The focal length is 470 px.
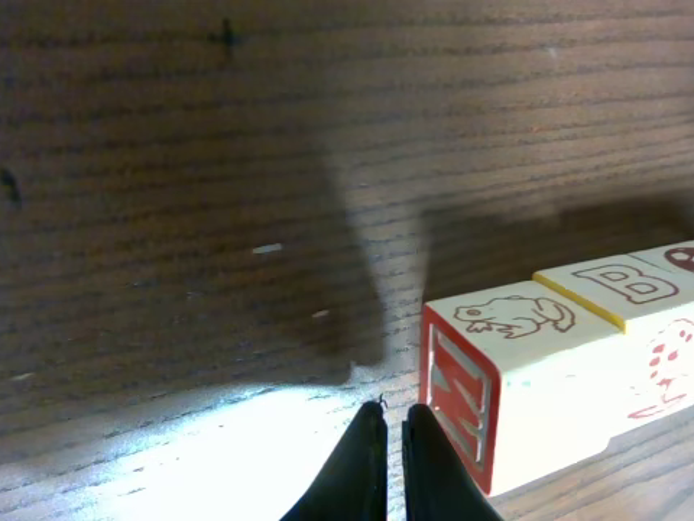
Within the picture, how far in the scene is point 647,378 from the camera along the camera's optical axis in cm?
9.2

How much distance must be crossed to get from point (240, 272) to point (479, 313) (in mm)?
49

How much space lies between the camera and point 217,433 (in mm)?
98

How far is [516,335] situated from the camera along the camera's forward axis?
0.09m

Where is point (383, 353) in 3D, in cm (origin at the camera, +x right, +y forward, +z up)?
(0.9, 10.5, -2.1)

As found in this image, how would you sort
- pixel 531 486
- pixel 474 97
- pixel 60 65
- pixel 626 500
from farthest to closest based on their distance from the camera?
pixel 626 500, pixel 531 486, pixel 474 97, pixel 60 65

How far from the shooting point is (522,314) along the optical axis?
3.78 inches

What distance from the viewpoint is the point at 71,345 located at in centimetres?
8.3

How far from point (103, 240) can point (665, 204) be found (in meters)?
0.13

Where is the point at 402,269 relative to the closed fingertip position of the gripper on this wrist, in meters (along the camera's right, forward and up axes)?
(0.003, 0.005, 0.032)

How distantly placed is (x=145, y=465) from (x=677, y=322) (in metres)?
0.11

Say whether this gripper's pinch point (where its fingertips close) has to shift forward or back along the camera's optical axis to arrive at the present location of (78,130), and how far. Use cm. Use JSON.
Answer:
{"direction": "back", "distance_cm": 2.1}

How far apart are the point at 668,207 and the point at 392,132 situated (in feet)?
0.28

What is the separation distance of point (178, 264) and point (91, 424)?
1.33 inches

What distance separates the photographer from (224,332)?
9.1 cm

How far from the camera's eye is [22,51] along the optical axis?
0.07 metres

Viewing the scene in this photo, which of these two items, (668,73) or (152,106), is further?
(668,73)

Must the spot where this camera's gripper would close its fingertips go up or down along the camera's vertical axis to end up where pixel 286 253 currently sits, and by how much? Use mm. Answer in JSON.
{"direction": "up", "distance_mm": 35}

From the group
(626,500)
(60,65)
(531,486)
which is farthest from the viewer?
(626,500)

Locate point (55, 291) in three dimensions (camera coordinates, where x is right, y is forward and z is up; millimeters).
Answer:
(-46, 80, -5)

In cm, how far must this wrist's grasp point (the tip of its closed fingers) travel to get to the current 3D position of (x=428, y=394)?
1.6

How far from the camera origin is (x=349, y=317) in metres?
0.10

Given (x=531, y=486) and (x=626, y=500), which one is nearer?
(x=531, y=486)

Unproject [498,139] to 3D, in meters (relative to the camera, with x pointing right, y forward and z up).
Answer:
(0.032, 0.097, 0.026)

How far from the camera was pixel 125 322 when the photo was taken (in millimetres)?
85

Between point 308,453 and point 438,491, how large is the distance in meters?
0.05

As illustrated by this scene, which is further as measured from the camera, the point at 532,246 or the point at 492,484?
the point at 532,246
